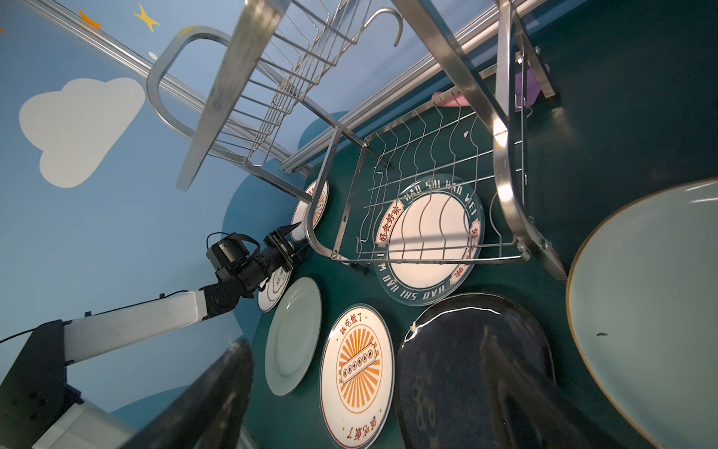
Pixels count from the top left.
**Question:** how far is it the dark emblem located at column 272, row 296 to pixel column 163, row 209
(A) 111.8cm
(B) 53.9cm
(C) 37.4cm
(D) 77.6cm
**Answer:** (C)

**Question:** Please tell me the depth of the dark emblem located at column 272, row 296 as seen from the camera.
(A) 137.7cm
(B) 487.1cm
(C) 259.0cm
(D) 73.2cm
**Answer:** (D)

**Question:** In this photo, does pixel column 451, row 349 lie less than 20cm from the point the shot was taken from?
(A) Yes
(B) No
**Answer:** (B)

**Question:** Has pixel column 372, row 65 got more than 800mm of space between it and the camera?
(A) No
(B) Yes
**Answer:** (A)

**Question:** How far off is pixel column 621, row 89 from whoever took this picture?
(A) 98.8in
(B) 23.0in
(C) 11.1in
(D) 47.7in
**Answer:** (C)

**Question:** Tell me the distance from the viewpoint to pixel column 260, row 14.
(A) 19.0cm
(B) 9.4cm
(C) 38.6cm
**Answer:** (B)

